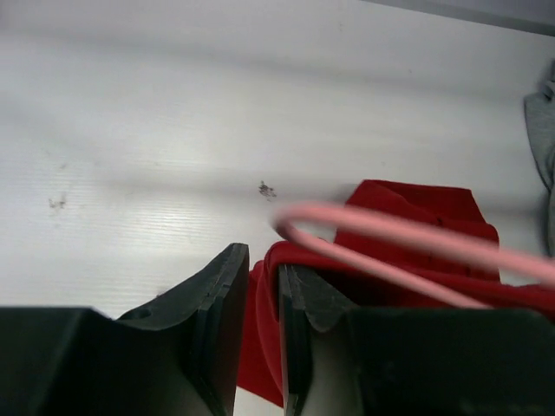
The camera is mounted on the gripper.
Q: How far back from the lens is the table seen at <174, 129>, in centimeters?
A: approximately 34.8 cm
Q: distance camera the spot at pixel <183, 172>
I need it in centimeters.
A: approximately 34.1 cm
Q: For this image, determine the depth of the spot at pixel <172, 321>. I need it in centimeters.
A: approximately 6.7 cm
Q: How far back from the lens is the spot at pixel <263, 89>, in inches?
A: approximately 14.9 in
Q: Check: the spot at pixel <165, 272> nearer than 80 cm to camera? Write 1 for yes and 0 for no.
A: 1
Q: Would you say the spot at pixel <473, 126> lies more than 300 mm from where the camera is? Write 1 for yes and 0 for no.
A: 1
